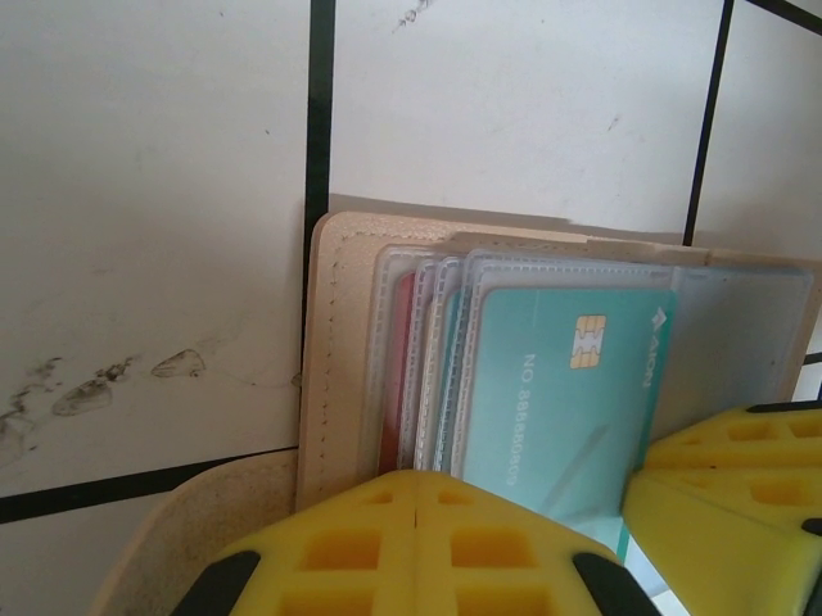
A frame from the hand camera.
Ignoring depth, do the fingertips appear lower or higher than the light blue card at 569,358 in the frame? In the frame, the fingertips appear lower than the light blue card at 569,358.
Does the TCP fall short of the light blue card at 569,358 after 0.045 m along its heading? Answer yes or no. No.
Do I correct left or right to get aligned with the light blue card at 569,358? I'm going with right.
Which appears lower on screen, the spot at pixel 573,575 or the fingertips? In the frame, the spot at pixel 573,575 appears lower than the fingertips.
